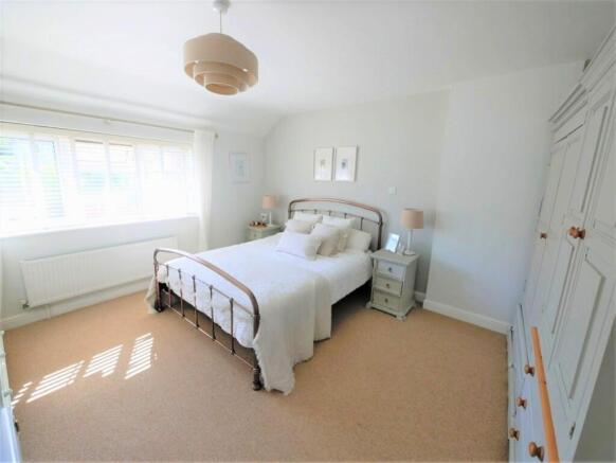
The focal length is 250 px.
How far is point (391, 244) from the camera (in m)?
2.82
